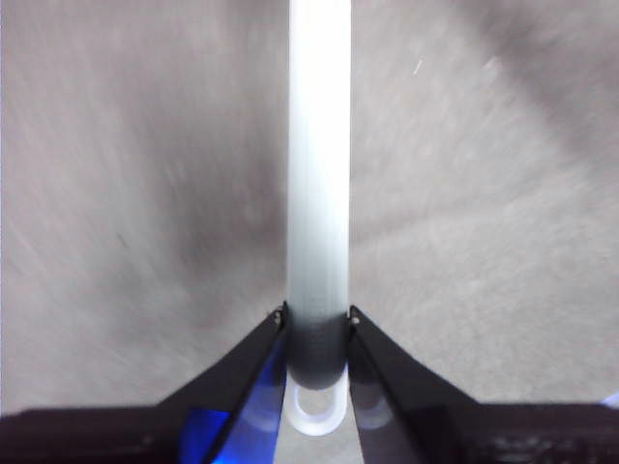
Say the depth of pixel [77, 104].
about 14in

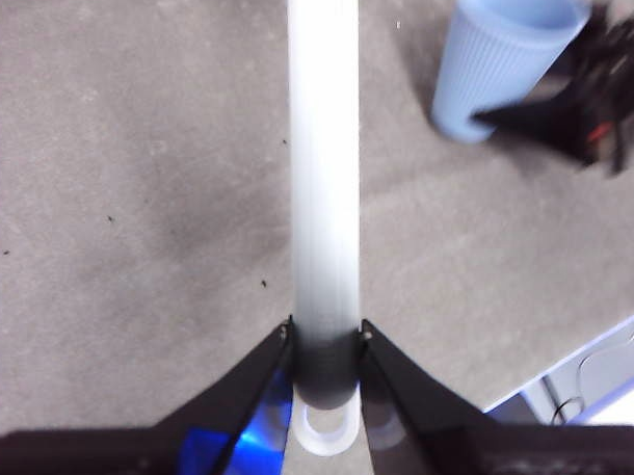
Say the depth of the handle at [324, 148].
about 4in

